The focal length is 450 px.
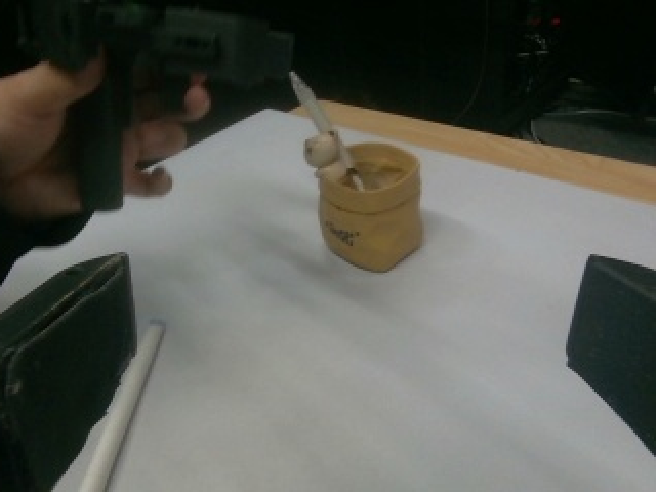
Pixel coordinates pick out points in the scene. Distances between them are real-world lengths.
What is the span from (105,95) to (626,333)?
23.2 centimetres

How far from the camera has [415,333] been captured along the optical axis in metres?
0.301

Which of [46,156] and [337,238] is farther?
[337,238]

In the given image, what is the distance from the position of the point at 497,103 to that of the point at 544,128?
0.320 m

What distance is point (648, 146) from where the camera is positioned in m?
1.555

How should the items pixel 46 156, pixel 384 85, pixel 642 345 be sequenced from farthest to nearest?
pixel 384 85 > pixel 46 156 > pixel 642 345

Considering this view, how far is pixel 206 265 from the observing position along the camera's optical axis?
396 millimetres

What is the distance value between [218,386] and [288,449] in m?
0.068

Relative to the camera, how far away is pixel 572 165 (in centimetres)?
46.8

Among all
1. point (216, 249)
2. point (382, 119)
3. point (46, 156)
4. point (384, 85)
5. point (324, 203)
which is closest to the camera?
point (46, 156)

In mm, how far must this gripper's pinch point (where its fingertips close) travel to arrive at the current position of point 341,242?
241

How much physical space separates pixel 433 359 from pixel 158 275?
249mm

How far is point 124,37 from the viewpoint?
17.2 cm

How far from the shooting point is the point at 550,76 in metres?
1.867

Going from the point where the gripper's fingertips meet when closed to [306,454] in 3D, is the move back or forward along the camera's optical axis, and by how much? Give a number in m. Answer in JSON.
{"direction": "forward", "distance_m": 0.133}

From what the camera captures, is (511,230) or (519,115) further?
(519,115)

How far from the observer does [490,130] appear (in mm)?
1651

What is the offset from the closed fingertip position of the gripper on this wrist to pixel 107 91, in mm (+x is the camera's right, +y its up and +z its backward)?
(-113, 84, -103)

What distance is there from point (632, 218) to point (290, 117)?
43.7 centimetres

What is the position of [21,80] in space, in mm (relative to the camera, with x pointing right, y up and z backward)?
(-143, 77, -199)

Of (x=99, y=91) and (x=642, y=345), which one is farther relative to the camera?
(x=99, y=91)

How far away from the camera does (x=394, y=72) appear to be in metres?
1.598

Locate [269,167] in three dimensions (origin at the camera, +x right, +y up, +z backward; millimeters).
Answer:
(-70, 94, -529)

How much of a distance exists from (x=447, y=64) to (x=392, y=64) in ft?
0.630

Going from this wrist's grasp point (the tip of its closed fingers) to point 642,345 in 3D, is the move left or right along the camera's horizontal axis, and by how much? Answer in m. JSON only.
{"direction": "right", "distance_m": 0.049}

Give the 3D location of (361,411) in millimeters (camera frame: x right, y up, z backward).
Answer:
(19, -96, -262)

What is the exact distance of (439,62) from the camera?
151.3 centimetres
